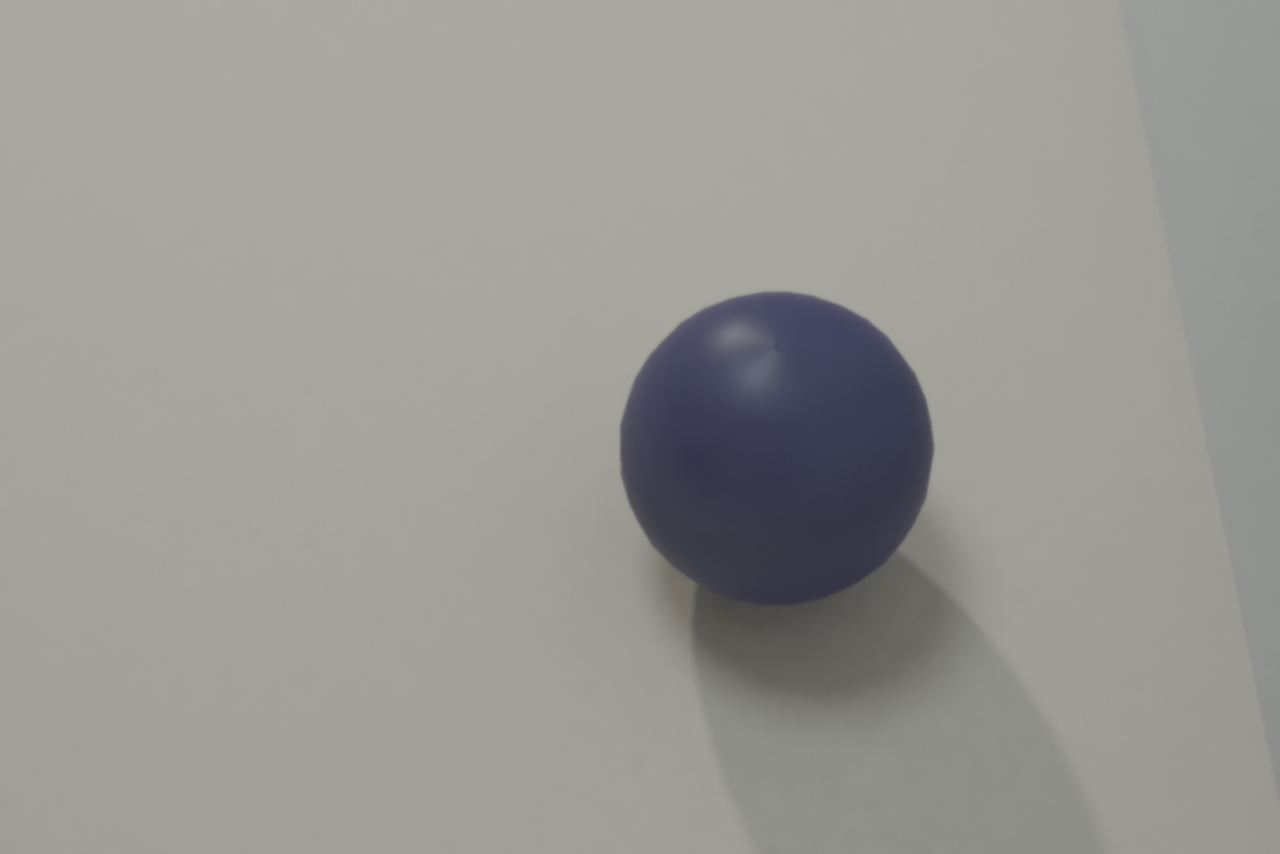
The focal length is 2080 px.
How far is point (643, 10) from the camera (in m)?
0.414
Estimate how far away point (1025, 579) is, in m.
0.329
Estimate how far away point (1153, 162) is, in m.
0.383
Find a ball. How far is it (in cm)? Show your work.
Location: (776, 448)
Opposite edges: (666, 559), (888, 337)
Apparent size = √((888 − 666)² + (559 − 337)²) = 314 px
Real size ≈ 4.6 cm
Depth = focal length × real size ÷ apparent size = 2080 × 4.6 ÷ 314 = 30.5 cm
